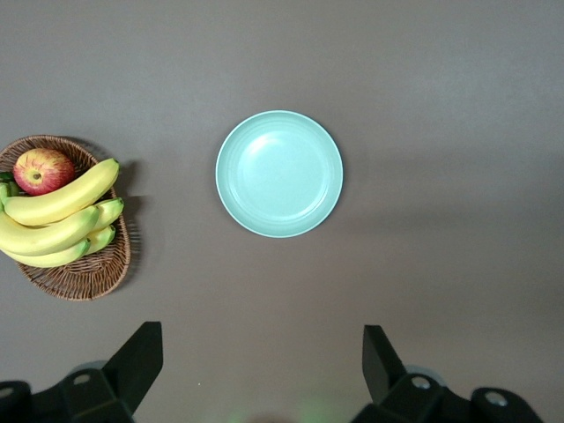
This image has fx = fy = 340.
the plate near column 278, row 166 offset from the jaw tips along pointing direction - 40 centimeters
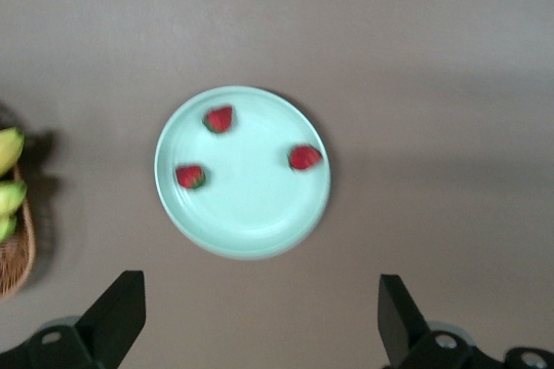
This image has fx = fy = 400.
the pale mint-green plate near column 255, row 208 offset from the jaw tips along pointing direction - 31 centimeters
